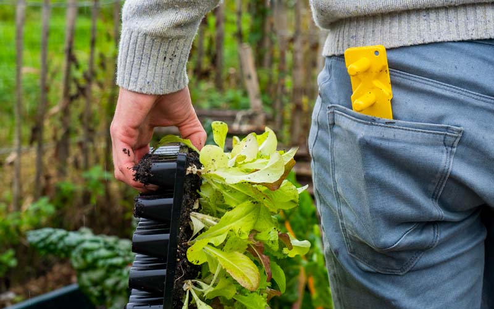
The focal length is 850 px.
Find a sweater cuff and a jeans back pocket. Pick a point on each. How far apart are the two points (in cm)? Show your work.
Sweater cuff: at (152, 62), depth ≈ 99.2 cm
Jeans back pocket: at (388, 185), depth ≈ 92.6 cm
Offset in the image plane ≈ 29.9 cm
Depth offset = 99.2 − 92.6 = 6.6 cm
Straight-line distance = √(offset in the image plane² + depth offset²) = √(29.9² + 6.6²) = 30.6 cm
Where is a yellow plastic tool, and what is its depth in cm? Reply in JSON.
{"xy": [370, 80], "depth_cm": 92.7}
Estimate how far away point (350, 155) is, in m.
0.942
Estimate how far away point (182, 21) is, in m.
0.981
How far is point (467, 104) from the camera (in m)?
0.907
